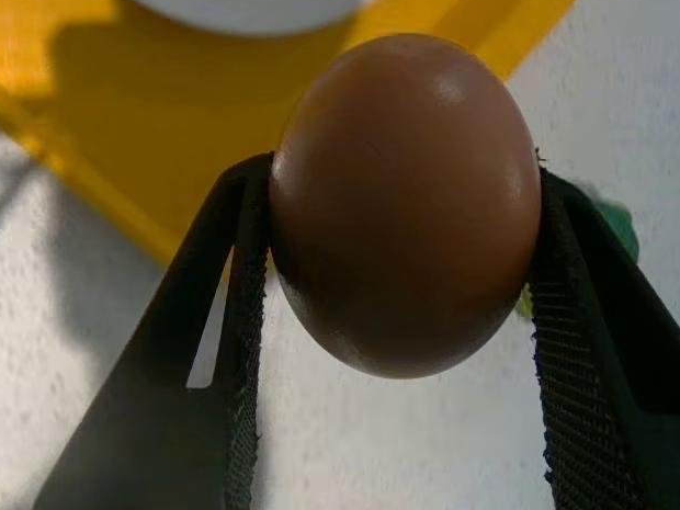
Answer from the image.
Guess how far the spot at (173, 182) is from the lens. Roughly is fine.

It's about 13 in away.

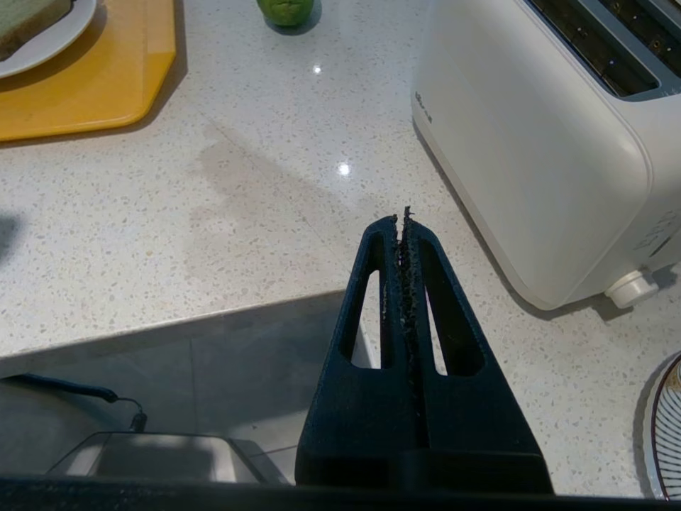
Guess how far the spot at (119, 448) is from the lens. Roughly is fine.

It's about 33 in away.

